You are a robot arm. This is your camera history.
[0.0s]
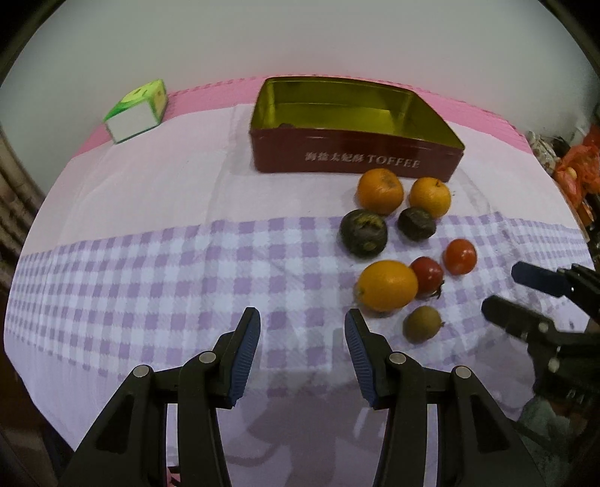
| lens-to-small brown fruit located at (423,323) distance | 13.3 centimeters. |
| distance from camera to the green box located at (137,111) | 25.6 centimeters. |
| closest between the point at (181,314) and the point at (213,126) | The point at (181,314). |
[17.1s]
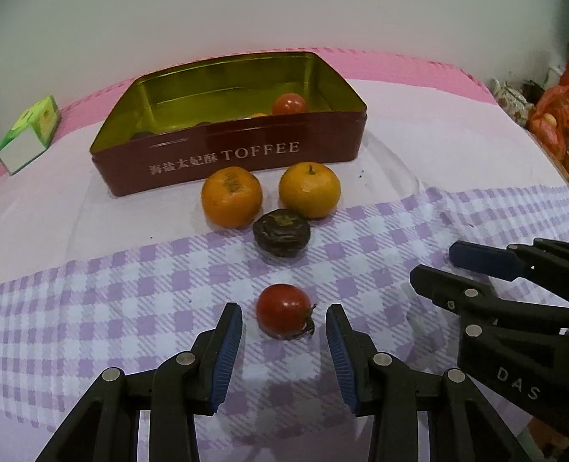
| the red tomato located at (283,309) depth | 12.5 centimeters. |
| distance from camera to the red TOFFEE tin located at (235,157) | 19.7 centimeters. |
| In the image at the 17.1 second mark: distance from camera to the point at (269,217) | 15.7 centimeters. |
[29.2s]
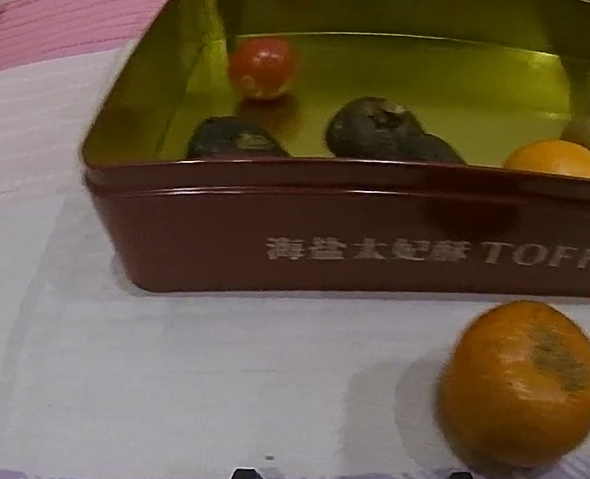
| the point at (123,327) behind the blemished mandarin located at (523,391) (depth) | 5.2 centimeters. |
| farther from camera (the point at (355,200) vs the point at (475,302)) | The point at (475,302). |
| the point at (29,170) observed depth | 21.5 centimeters. |
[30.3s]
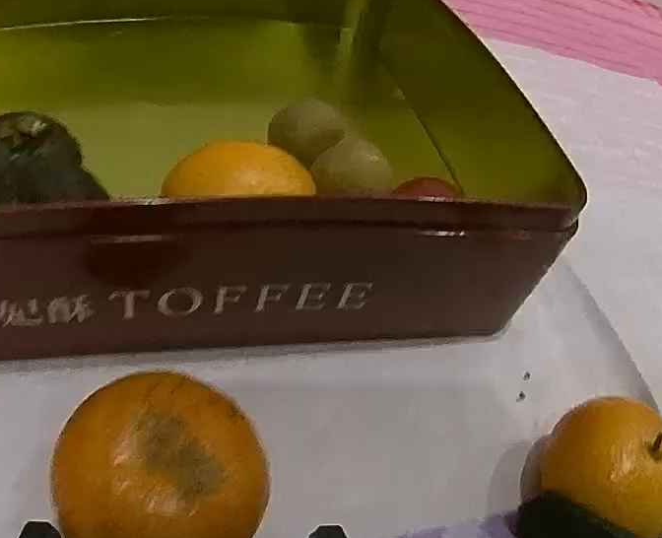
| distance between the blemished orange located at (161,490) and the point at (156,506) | 0.3 centimeters. |
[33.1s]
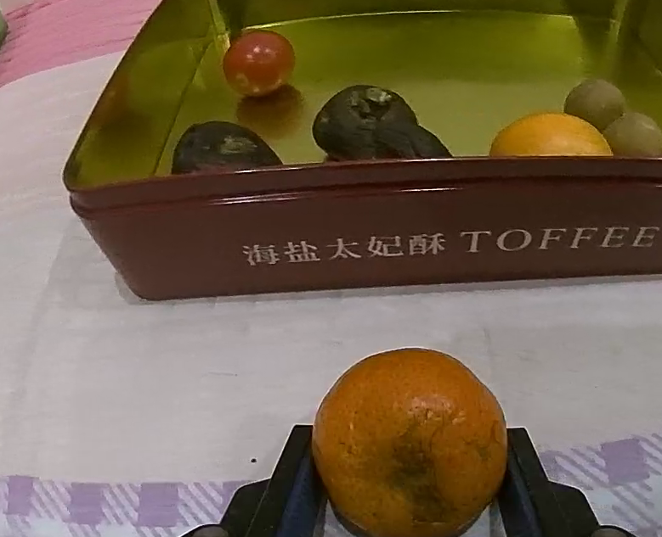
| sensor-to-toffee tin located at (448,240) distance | 14.3 centimeters. |
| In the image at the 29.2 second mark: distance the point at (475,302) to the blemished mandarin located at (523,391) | 5.4 centimeters. |
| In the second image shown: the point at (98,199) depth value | 19.6 centimeters. |
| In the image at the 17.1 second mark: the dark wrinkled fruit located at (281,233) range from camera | 14.8 centimeters. |
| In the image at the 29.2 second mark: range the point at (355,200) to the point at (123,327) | 8.3 centimeters. |
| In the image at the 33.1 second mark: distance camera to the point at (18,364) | 16.5 centimeters. |
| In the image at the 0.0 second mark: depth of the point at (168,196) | 21.0 centimeters. |
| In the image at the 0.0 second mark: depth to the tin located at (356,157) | 21.0 centimeters. |
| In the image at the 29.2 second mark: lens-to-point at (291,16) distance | 26.8 centimeters. |
